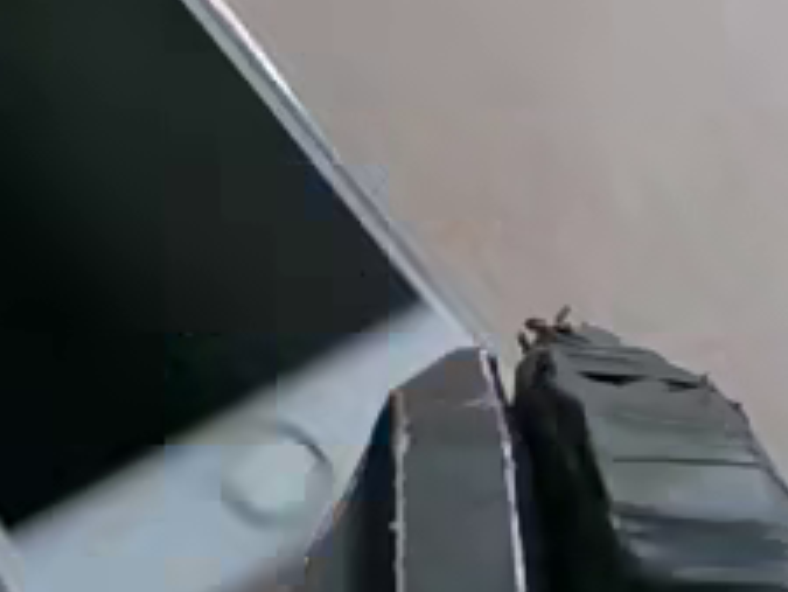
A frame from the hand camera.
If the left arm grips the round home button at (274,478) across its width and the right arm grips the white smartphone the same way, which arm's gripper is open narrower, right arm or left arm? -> Left arm
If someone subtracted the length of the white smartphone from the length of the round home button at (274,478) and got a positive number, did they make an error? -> Yes
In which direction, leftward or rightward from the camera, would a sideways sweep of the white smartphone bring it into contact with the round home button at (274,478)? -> Rightward
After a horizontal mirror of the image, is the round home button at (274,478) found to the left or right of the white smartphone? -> Left
